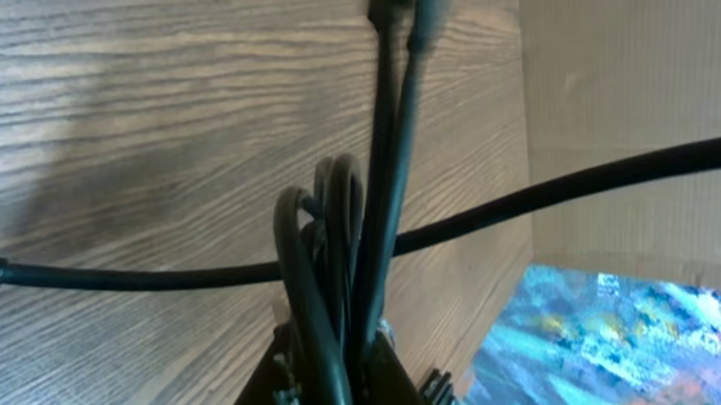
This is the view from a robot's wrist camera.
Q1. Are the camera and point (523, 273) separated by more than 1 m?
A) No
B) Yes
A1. A

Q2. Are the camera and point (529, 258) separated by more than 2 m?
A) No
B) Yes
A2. A

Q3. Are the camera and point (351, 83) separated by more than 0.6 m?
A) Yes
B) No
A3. B

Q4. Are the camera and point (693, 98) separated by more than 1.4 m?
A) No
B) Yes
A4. A

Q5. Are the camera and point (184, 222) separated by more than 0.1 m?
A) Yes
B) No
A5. A

